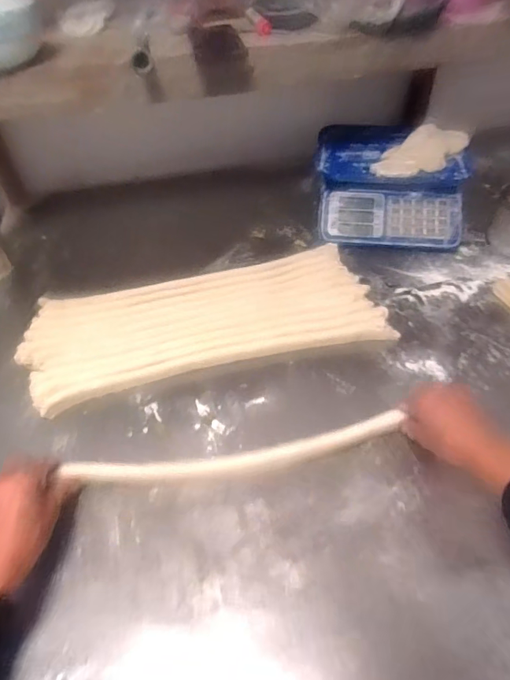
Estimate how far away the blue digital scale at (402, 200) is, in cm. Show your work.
Edges: (315, 170), (471, 170)
Actual size ≈ 32.3 cm
Apparent size = 471 - 315 = 156 px
Focal length ≈ 440 px
Depth = focal length · actual size / apparent size = 440 · 32.3 / 156 = 91.1 cm
